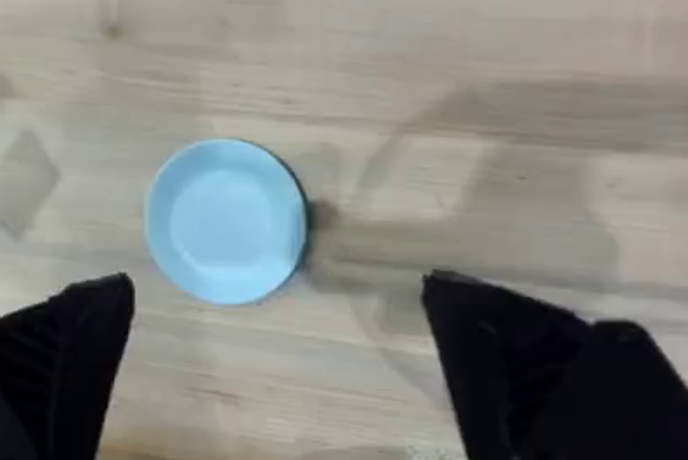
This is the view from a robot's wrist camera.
For my lab report, what is the width of the racked blue plate? (Unit: centimetres) Tell me briefly.

I'd say 11.4 centimeters.

What's the camera depth reading for the racked blue plate? (Unit: centimetres) Tell me briefly.

That's 43.6 centimeters.

